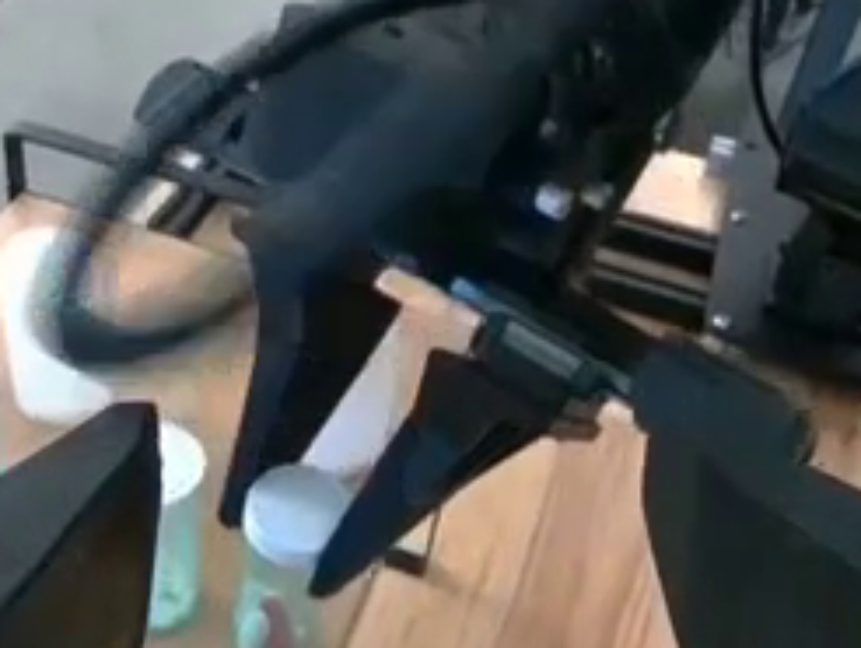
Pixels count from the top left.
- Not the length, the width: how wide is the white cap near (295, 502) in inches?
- 0.9 inches
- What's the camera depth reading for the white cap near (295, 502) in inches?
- 11.4 inches
